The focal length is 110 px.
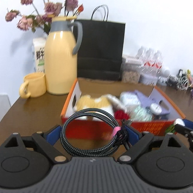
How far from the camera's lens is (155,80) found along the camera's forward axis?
58.8cm

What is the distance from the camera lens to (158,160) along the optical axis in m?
0.05

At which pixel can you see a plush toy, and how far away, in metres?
(94, 103), 0.304 metres

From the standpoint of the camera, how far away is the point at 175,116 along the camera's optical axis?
0.28m

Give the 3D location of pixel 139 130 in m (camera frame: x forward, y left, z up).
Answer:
(0.235, -0.099, -0.077)

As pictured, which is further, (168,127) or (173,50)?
(173,50)

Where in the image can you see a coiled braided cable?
[90,132]

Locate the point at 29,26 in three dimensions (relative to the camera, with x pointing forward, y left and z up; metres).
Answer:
(0.337, 0.280, 0.305)

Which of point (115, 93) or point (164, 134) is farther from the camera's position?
point (115, 93)

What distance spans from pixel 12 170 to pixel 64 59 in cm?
39.5

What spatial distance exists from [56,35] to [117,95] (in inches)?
13.18

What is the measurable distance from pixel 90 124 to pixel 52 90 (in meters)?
0.28

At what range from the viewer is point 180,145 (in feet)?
0.21

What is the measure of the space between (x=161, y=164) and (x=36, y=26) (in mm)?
583

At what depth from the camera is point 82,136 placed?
0.24 meters

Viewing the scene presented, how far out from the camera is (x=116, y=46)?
0.50m

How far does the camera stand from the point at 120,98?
38.5cm

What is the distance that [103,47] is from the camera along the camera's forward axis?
1.668ft

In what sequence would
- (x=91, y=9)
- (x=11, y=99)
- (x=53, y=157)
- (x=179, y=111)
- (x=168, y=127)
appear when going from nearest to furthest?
(x=53, y=157)
(x=168, y=127)
(x=179, y=111)
(x=91, y=9)
(x=11, y=99)
